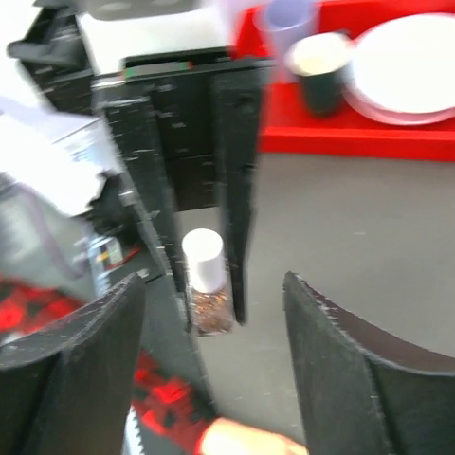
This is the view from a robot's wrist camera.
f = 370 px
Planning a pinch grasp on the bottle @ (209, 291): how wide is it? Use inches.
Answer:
Something like 0.7 inches.
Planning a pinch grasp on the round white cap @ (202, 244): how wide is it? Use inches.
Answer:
Something like 0.7 inches.
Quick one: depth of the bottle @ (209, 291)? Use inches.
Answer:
Looks like 6.9 inches.
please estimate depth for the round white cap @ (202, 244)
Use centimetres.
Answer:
About 15.7 centimetres.
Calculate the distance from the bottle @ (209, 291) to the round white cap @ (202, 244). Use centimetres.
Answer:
Just about 2.9 centimetres.
